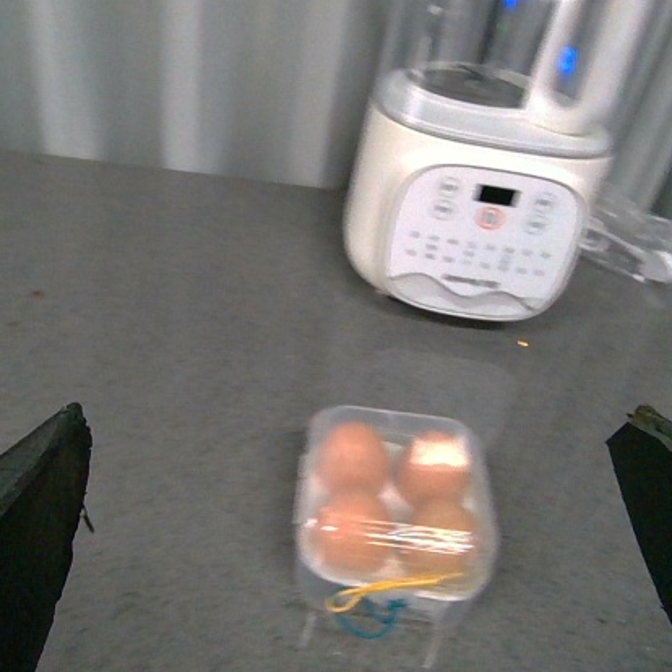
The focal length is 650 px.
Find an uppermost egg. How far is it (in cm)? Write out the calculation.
Location: (351, 453)
Edges: (319, 455), (387, 457)
Span in the image = √((387 − 319)² + (457 − 455)²) = 68 px
True span ≈ 3.8 cm
Depth = focal length × true span / span in the image = 650 × 3.8 / 68 = 36.3 cm
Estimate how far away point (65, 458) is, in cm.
8.9
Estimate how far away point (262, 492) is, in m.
0.391
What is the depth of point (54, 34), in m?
0.696
